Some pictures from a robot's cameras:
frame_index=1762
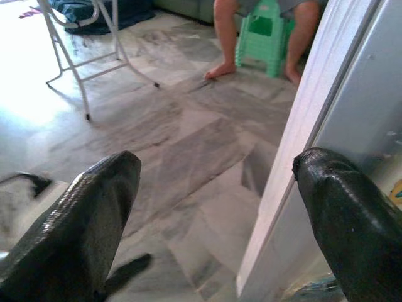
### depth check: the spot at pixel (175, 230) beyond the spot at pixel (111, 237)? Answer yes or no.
Yes.

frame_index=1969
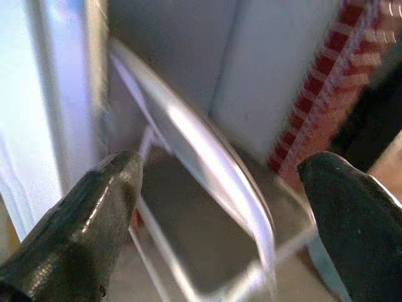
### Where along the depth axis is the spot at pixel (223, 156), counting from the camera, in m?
0.248 m.

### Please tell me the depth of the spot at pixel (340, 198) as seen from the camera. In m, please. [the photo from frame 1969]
0.078 m, roughly.

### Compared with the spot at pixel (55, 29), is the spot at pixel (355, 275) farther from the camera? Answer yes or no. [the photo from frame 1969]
No.

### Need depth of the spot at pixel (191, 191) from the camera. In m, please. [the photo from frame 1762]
1.094 m or so.

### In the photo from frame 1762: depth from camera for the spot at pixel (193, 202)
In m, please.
The spot at pixel (193, 202) sits about 1.055 m away.

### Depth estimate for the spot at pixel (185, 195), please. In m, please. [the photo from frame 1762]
About 1.078 m.

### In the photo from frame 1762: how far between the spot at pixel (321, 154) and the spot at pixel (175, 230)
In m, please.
Approximately 0.955 m.

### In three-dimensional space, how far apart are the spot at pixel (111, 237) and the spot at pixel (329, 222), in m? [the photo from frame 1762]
About 0.066 m apart.

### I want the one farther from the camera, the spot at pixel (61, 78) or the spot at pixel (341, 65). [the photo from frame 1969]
The spot at pixel (341, 65) is more distant.

